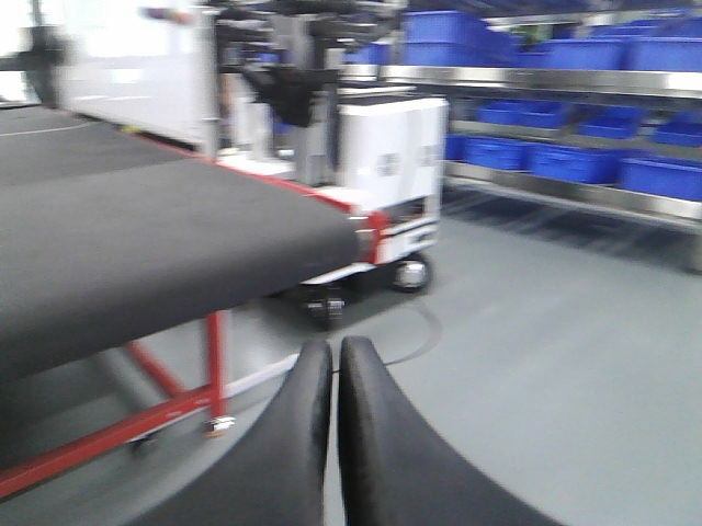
> Report the depth value at the point at (419, 228). (Unit: centimetres) Answer in a sentence.
The camera sees the point at (419, 228) at a depth of 230 cm.
> Looking at this photo, what's the depth of the point at (686, 301), in centimetres? Answer in a sentence.
The point at (686, 301) lies at roughly 233 cm from the camera.
> Guess how far the shelf at (572, 81) is from the lens. (Unit: centimetres) Answer in a sentence.
In camera coordinates, the shelf at (572, 81) has a depth of 273 cm.
> Any conveyor in view?
Yes.
